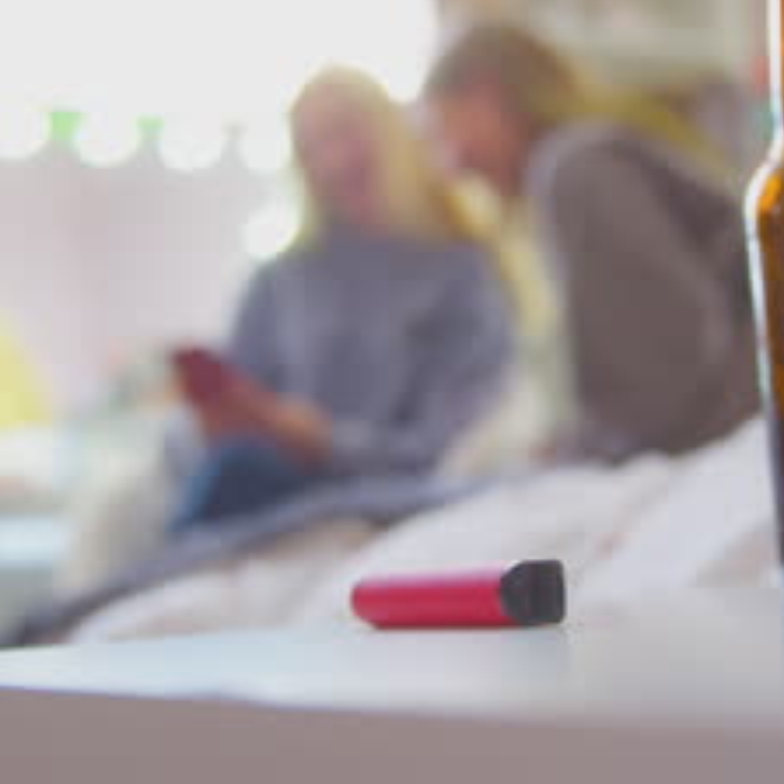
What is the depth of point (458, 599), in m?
0.51
